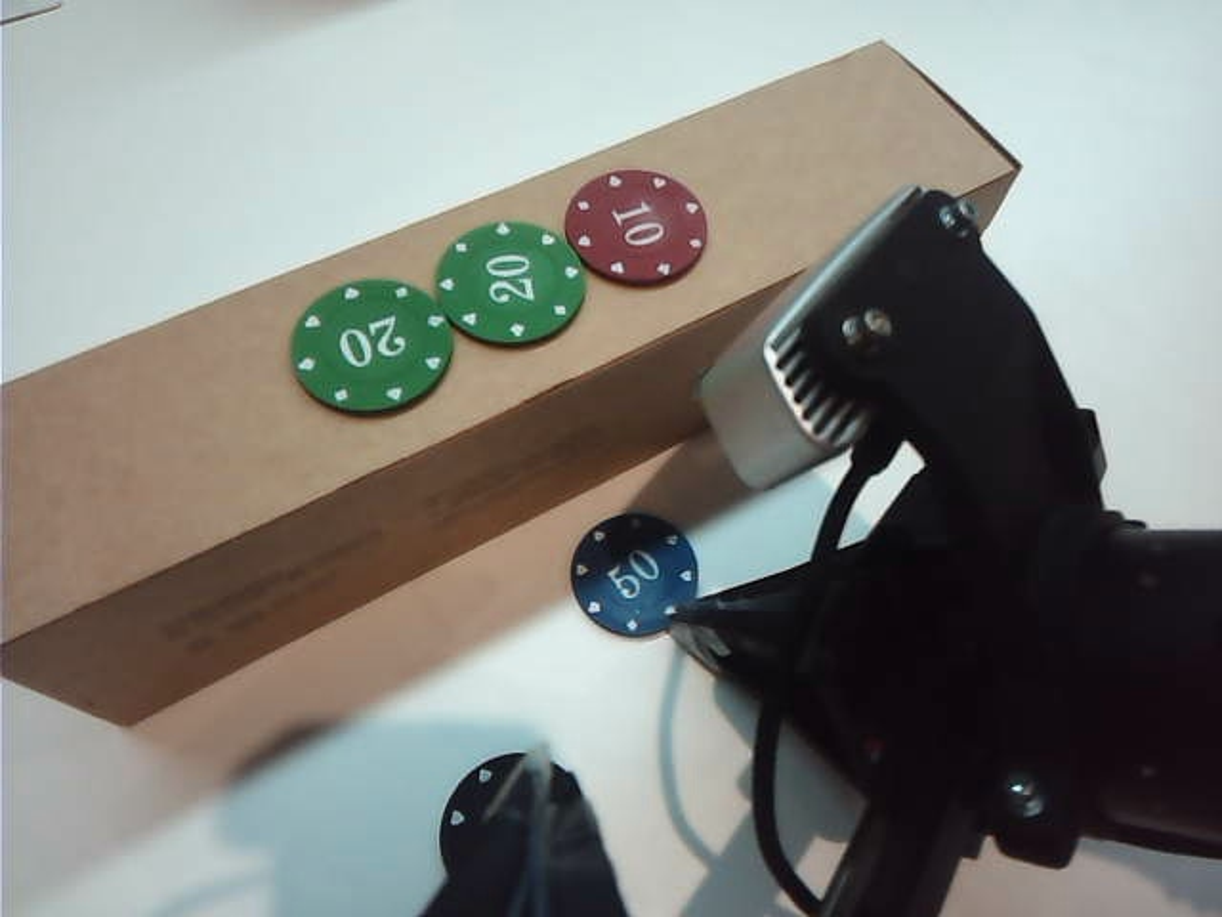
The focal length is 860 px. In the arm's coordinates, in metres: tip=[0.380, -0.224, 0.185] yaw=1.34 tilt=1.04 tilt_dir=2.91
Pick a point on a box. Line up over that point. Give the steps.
Box: pixel (228, 419)
Going straight down, the gripper lands at: (584, 906)
Error right in the image ≈ -0.086 m
Error up in the image ≈ 0.096 m
Image right, in the arm's axes = (cos(yaw), sin(yaw)) = (cos(1.34), sin(1.34)) = (0.229, 0.973)
Image up, in the arm's axes = (-sin(yaw), cos(yaw)) = (-0.973, 0.229)
Move = error right × image right + error up × image up = -0.086 × (0.229, 0.973) + 0.096 × (-0.973, 0.229) = (-0.113, -0.062) m
New position = tip + move = (0.380, -0.224) + (-0.113, -0.062) = (0.267, -0.286) m
Distance to move = √((-0.113)² + (-0.062)²) = 0.129 m
Already lined up (within 0.02 m)? 0.129 ≥ 0.02, so no
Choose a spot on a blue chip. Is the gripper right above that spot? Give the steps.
Blue chip: pixel (634, 575)
Going straight down, the gripper lands at: (584, 906)
Error right in the image ≈ 0.011 m
Error up in the image ≈ 0.089 m
Image right, in the arm's axes = (cos(yaw), sin(yaw)) = (cos(1.34), sin(1.34)) = (0.229, 0.973)
Image up, in the arm's axes = (-sin(yaw), cos(yaw)) = (-0.973, 0.229)
Move = error right × image right + error up × image up = 0.011 × (0.229, 0.973) + 0.089 × (-0.973, 0.229) = (-0.084, 0.031) m
New position = tip + move = (0.380, -0.224) + (-0.084, 0.031) = (0.296, -0.193) m
Distance to move = √((-0.084)² + 0.031²) = 0.090 m
Lined up (within 0.02 m)? 0.090 ≥ 0.02, so no
